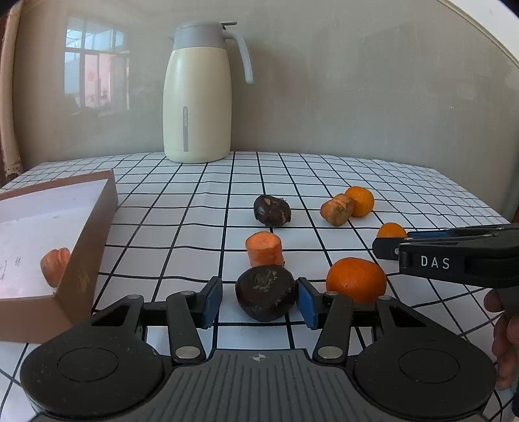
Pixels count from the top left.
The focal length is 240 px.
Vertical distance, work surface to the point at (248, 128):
1.8 inches.
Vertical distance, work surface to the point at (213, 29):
9.9 inches.
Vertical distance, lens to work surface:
5.2 inches.
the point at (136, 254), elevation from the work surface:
0.0 inches.
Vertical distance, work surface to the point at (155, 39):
10.5 inches.
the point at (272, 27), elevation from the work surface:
11.3 inches.
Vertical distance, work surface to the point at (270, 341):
0.0 inches.
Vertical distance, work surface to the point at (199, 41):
8.9 inches.
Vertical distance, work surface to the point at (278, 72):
7.0 inches.
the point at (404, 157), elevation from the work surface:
0.7 inches.
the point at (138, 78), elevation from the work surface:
6.9 inches.
